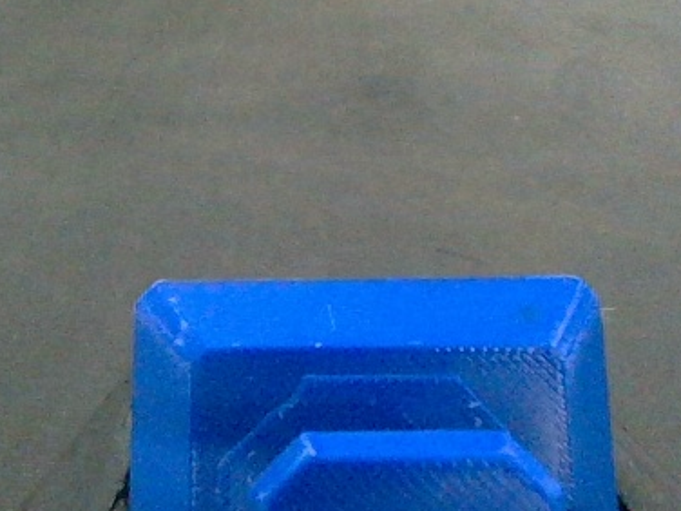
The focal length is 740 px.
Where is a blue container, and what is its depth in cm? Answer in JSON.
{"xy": [363, 452], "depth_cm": 6.2}
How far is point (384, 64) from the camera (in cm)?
81.7
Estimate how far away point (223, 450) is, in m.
0.07
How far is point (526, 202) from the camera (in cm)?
56.9
